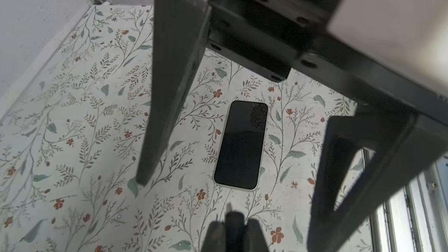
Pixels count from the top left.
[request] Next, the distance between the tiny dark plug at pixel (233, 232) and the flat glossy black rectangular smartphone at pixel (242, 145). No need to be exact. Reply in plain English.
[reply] Looks like 33 cm.
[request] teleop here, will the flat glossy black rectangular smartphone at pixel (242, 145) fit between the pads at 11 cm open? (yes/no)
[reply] yes
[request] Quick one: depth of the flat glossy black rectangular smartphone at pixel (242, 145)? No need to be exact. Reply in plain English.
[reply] I'd say 42 cm.
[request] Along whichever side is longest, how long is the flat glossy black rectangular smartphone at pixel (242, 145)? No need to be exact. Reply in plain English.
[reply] It measures roughly 15 cm.
